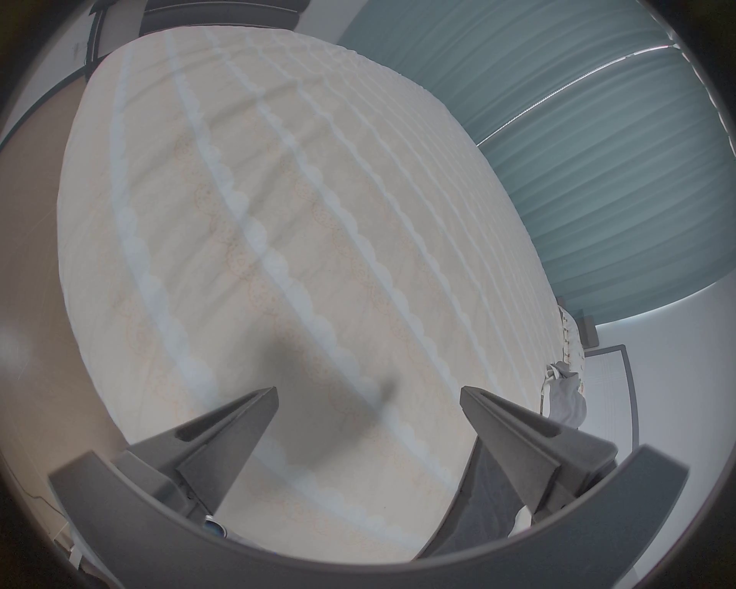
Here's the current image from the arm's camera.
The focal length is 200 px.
I need to know: is the surface at [417, 220] over 500mm from the camera? Answer: No
How far is the surface at [212, 385] from the surface at [281, 192]? Tell me briefly. Answer: The distance from the surface at [212, 385] to the surface at [281, 192] is 144mm.
What is the distance between the camera and the surface at [212, 385]? Tell me briefly. Answer: The surface at [212, 385] sits 87mm from the camera.
Taking depth into account, what's the distance between the surface at [212, 165] and the surface at [356, 367]? Tell me briefly. Answer: The distance separating the surface at [212, 165] and the surface at [356, 367] is roughly 191mm.
